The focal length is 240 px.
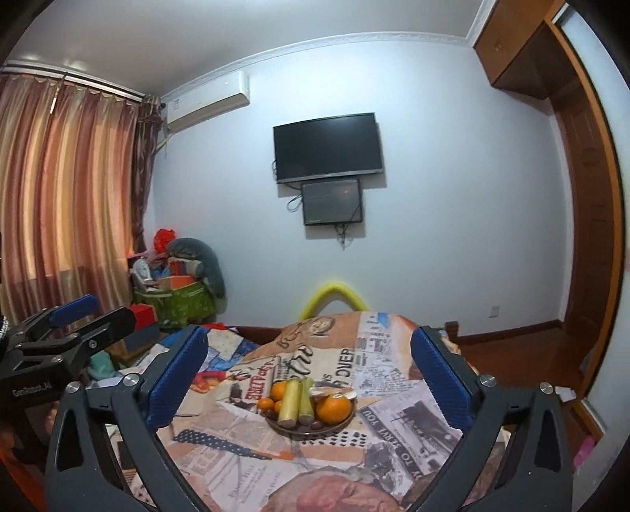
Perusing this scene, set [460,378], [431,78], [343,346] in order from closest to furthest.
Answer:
[460,378] < [343,346] < [431,78]

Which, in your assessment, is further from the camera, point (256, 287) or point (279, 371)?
point (256, 287)

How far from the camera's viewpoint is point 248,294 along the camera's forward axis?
187.9 cm

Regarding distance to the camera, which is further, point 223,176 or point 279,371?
point 223,176

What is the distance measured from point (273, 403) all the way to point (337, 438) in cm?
14.9

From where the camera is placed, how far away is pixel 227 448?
32.4 cm

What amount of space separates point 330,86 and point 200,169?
1256mm

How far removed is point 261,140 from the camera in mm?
1672

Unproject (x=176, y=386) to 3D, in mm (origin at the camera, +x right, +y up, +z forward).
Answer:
(-53, -51, 79)

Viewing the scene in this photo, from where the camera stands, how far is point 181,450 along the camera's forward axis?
297mm

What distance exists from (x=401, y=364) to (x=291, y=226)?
129.5 cm

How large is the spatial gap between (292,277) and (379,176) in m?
0.937

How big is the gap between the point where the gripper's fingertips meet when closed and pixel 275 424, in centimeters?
38.3

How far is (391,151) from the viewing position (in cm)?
146.7

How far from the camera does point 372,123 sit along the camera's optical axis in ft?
4.598

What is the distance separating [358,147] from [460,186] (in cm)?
75.8

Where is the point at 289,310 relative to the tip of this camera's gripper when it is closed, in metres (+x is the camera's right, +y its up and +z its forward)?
(-0.138, -0.336, 1.688)

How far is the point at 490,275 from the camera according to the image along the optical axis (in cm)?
141.7

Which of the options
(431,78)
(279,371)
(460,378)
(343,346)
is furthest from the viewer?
(431,78)

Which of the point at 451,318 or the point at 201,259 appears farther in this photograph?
the point at 201,259

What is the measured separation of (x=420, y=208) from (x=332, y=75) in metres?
1.194

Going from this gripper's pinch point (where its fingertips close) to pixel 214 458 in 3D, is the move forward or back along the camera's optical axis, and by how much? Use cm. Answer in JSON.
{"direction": "forward", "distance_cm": 16.4}

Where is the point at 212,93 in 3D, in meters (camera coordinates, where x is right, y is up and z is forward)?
(-0.789, 1.388, 1.556)

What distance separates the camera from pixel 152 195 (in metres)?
1.994

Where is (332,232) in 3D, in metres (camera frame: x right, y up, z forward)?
(0.164, 0.195, 1.657)

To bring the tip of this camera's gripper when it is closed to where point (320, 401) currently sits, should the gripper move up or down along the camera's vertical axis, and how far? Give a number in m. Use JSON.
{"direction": "down", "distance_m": 0.235}

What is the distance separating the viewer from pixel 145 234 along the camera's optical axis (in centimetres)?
192.8
